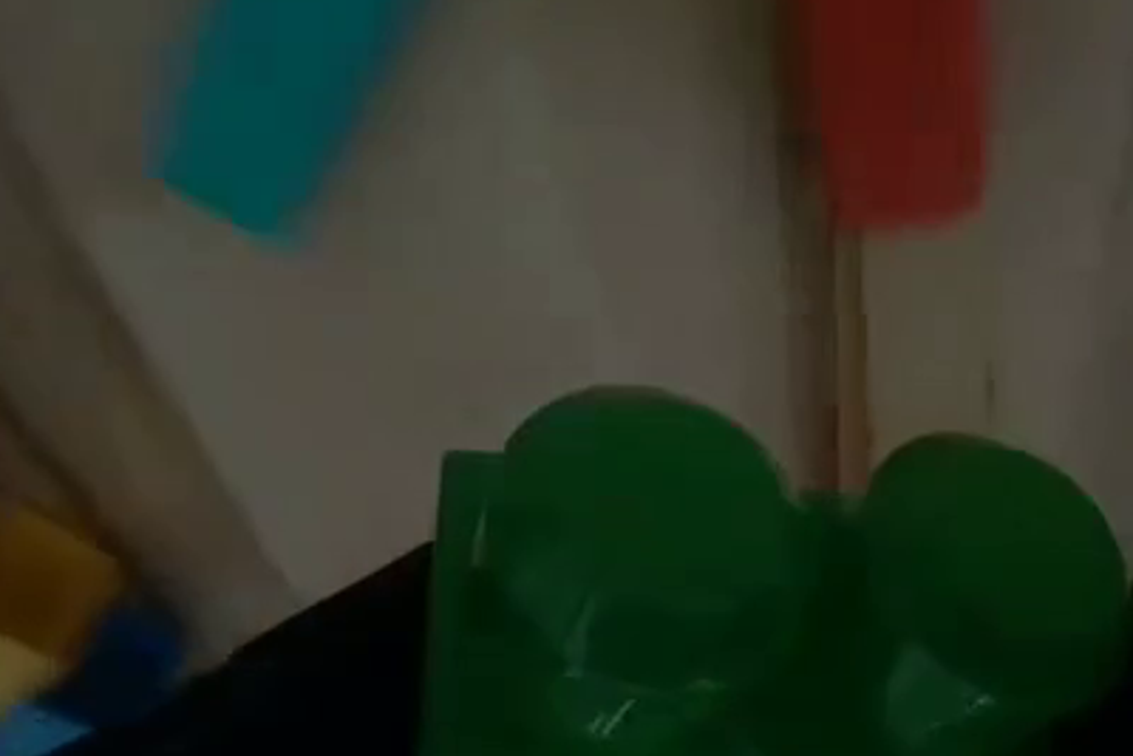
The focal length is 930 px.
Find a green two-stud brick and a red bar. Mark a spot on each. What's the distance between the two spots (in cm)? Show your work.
Green two-stud brick: at (760, 649), depth ≈ 6.6 cm
Red bar: at (893, 55), depth ≈ 12.7 cm
Offset across the image ≈ 7.1 cm
Depth offset = 12.7 − 6.6 = 6.1 cm
Total distance = √(offset across the image² + depth offset²) = √(7.1² + 6.1²) = 9.4 cm
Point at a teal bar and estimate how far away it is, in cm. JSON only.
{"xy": [301, 49], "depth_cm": 13.1}
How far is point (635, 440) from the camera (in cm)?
7.1
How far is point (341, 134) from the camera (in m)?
0.14
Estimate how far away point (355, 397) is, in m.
0.19
